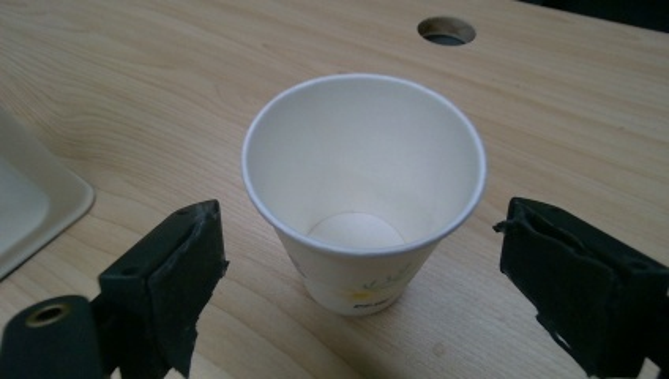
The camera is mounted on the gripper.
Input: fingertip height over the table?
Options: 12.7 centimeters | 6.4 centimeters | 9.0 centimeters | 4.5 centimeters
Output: 6.4 centimeters
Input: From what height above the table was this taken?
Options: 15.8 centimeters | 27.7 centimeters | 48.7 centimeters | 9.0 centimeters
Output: 15.8 centimeters
